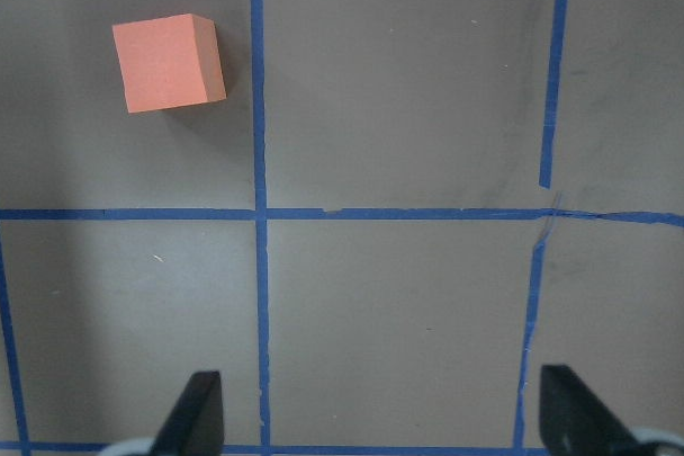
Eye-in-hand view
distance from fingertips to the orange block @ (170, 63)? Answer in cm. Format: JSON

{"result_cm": 28.9}

